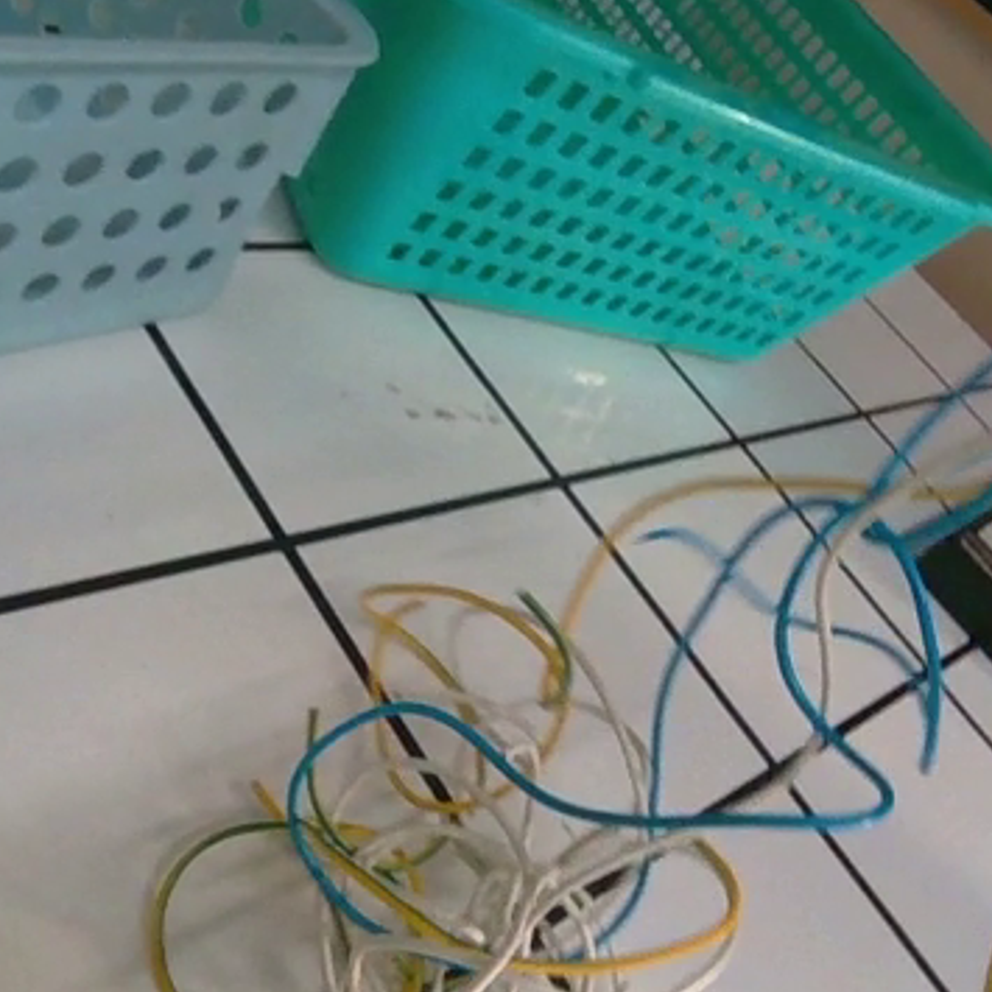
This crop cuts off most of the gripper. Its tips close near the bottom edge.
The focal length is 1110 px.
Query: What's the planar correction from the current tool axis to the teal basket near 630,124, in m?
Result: right 0.046 / up 0.044
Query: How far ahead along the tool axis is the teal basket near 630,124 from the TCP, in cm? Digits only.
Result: 23.7
